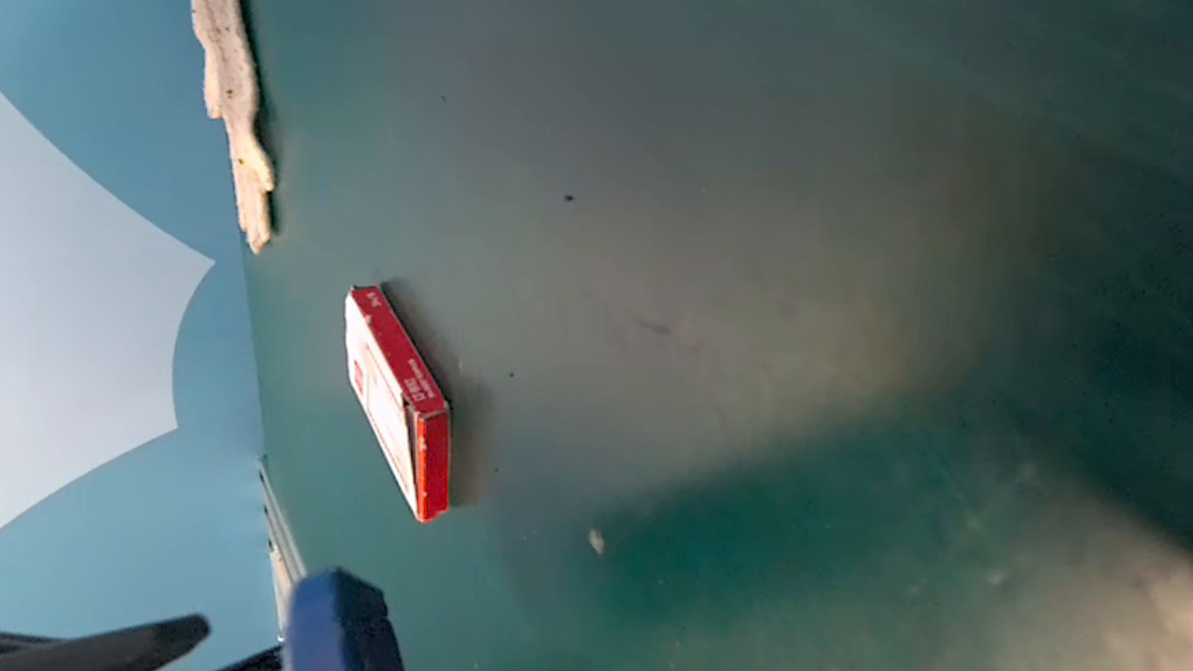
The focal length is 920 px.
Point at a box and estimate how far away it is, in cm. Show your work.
Pixel: (390, 375)
Endpoints: (351, 293), (449, 498)
Size in pixels = √((449 − 351)² + (498 − 293)²) = 227 px
Real size ≈ 7.4 cm
Depth = focal length × real size / size in pixels = 920 × 7.4 / 227 = 30.0 cm
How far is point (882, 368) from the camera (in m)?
0.115
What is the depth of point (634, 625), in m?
0.187
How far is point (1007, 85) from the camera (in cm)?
9.4
